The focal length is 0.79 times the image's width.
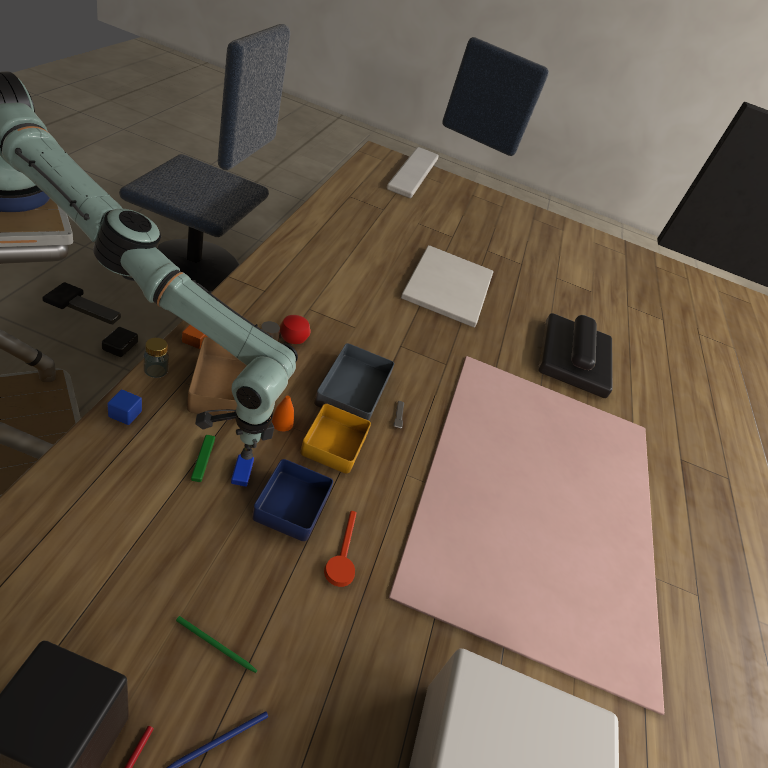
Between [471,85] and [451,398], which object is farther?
[471,85]

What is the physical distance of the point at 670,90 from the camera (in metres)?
4.222

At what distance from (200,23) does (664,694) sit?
17.786 ft

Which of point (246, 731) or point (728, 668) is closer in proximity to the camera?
point (246, 731)

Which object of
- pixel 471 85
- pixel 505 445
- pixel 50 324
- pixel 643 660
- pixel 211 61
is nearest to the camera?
pixel 643 660

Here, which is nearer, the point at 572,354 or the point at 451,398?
the point at 451,398

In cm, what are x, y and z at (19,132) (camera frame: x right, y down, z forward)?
(-68.5, -47.2, 114.8)

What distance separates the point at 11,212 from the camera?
1.300m

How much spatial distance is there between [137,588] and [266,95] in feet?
6.351

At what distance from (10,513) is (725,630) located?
1.444m

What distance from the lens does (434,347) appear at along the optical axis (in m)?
1.772

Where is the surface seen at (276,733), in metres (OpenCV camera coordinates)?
(-0.166, 0.539, 0.943)

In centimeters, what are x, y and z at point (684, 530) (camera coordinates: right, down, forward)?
(73.6, 35.9, 149.7)

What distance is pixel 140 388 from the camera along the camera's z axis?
54.00 inches

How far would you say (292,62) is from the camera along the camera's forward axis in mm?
4823

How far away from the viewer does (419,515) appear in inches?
51.51

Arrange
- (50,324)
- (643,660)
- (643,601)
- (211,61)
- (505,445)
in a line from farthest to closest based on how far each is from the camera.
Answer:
1. (211,61)
2. (50,324)
3. (505,445)
4. (643,601)
5. (643,660)

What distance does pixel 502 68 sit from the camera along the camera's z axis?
301.4 cm

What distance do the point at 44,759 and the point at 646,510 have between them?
1311mm

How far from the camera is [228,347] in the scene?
114.5cm

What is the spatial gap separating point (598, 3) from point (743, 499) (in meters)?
3.740

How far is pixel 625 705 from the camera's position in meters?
1.127

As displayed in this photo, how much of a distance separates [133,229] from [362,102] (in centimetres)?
422.8
